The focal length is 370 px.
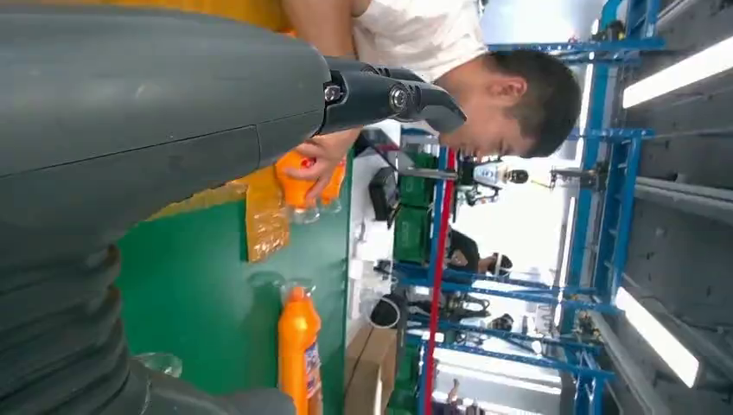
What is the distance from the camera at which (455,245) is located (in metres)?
2.974

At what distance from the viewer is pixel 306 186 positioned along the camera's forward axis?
1.952 ft
